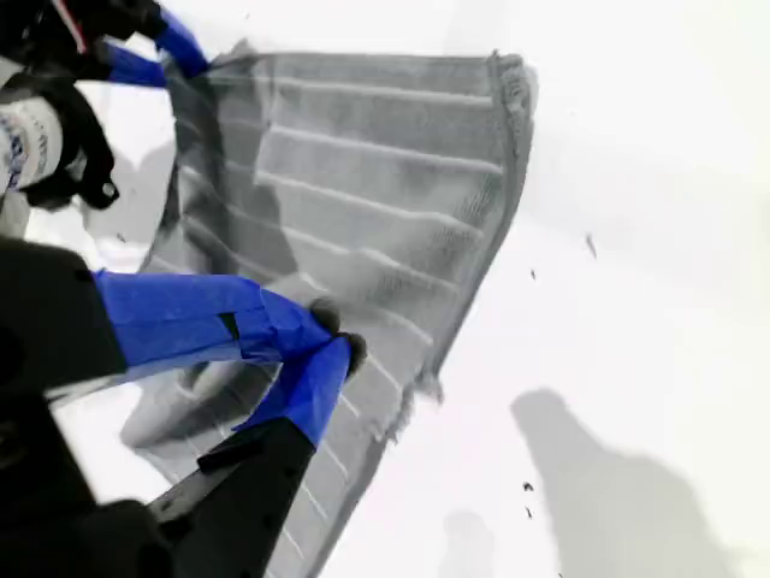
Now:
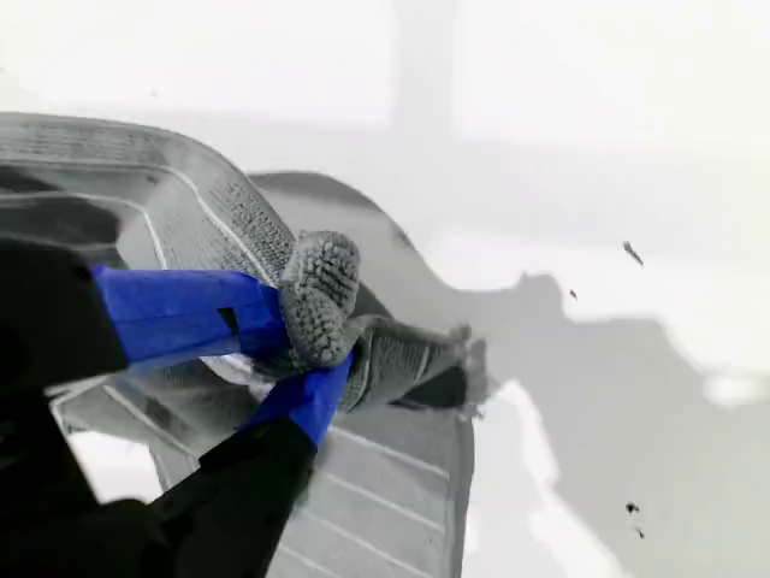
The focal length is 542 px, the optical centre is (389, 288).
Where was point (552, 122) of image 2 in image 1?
[560, 117]
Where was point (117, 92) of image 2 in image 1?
[222, 17]
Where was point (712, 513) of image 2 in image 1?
[593, 500]
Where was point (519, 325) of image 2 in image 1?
[482, 293]
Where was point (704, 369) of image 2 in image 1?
[623, 365]
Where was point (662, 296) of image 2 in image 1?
[606, 292]
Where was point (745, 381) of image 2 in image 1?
[654, 384]
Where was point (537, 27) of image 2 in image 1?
[571, 32]
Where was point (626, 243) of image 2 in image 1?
[590, 238]
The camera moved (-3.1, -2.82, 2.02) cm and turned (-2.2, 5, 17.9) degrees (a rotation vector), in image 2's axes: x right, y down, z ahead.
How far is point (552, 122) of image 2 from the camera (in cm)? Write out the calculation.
Same point in image 1: (560, 117)
Lens distortion: small
With the camera's turn undone = (560, 117) rotated by (2.2, -5, -17.9) degrees = (449, 61)
Shift in x = 449 − 552 = -103 px
Pixels from centre = 449 − 389 = 60 px
Depth = (focal length × move right − pixels from centre × move ahead) ÷ shift = (542 × (-3.1) − 60 × 2.02) ÷ (-103) = (-1680.2 − 121.2) ÷ (-103) = -1801.4 ÷ (-103) = 17.5 cm
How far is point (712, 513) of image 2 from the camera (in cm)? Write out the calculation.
Same point in image 1: (593, 500)
Lens distortion: small
With the camera's turn undone = (593, 500) rotated by (2.2, -5, -17.9) degrees = (588, 408)
Shift in x = 588 − 712 = -124 px
Pixels from centre = 588 − 389 = 199 px
Depth = (focal length × move right − pixels from centre × move ahead) ÷ shift = (542 × (-3.1) − 199 × 2.02) ÷ (-124) = (-1680.2 − 401.98) ÷ (-124) = -2082.18 ÷ (-124) = 16.8 cm
